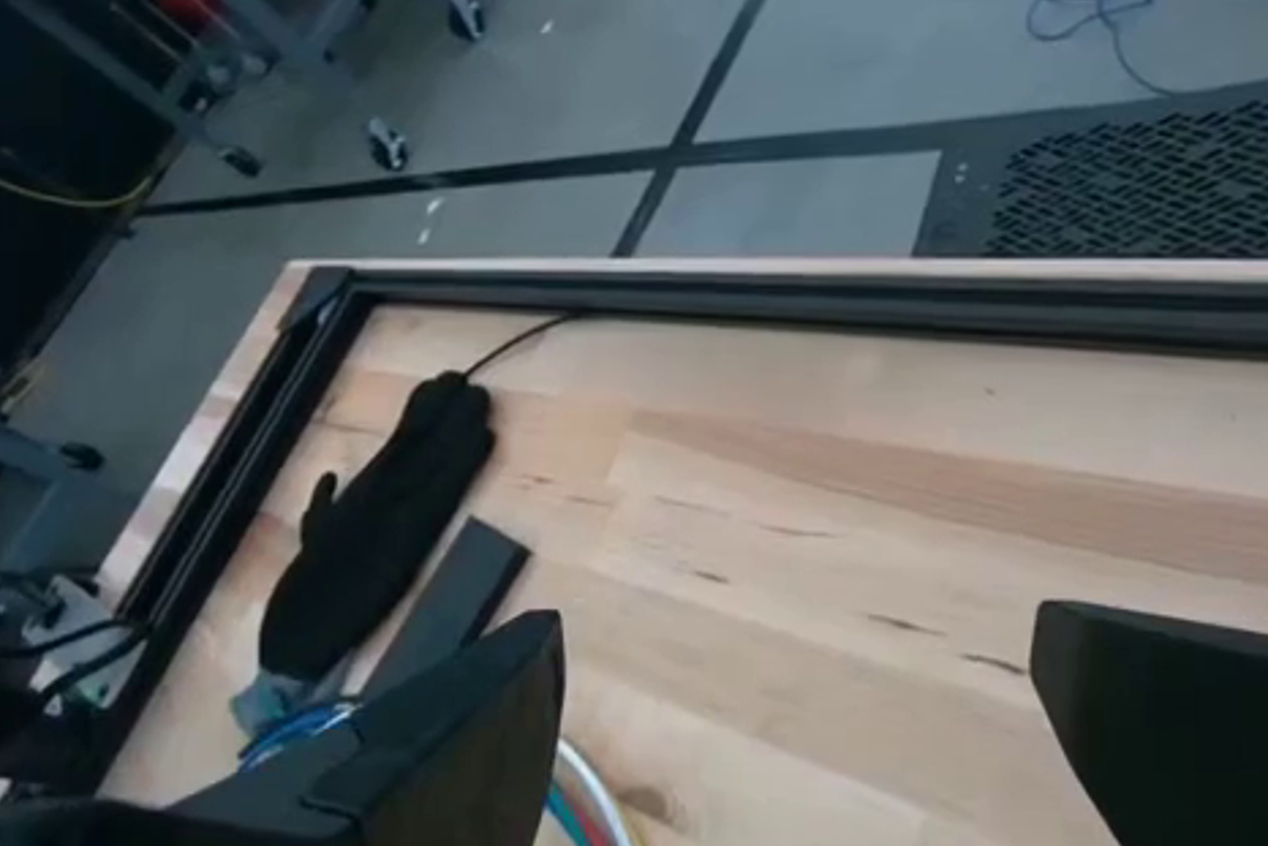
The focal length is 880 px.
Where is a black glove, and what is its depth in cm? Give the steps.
Position in the image: (368, 531)
Opposite edges: (279, 672), (460, 375)
Apparent span = sqrt((460 - 279)**2 + (672 - 375)**2) = 348 px
True span ~ 20.6 cm
Distance from the camera = focal length * true span / apparent span = 880 * 20.6 / 348 = 52.1 cm
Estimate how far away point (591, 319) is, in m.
0.522
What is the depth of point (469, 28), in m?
2.881
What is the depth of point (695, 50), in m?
2.193
